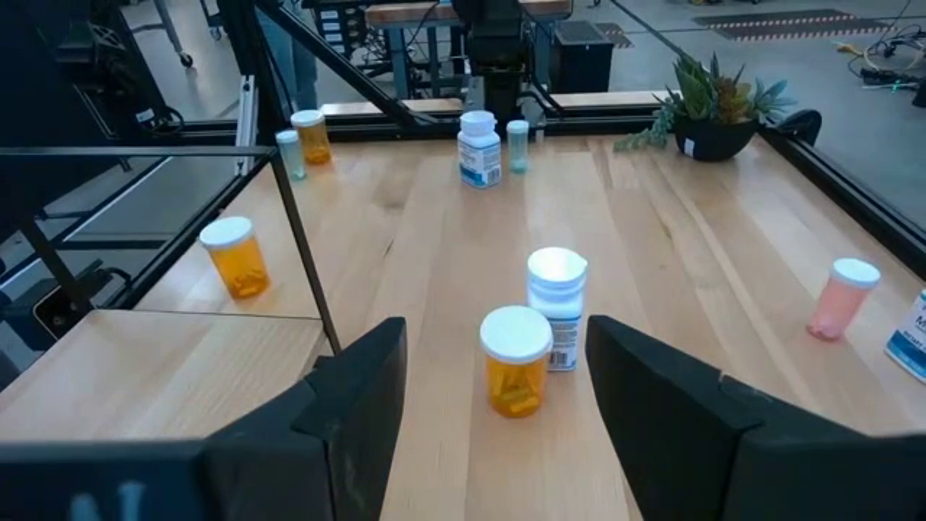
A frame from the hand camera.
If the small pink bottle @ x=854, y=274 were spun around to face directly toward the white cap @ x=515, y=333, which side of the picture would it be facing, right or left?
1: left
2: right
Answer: 1
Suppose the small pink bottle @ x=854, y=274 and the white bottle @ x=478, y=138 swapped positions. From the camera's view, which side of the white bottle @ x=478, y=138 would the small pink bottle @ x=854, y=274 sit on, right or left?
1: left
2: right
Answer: 1
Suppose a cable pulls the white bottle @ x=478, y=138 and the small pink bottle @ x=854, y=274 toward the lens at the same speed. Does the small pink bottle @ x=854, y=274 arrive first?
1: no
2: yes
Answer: 2
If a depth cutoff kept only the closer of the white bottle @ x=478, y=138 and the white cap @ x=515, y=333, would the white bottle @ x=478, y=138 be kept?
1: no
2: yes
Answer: 1
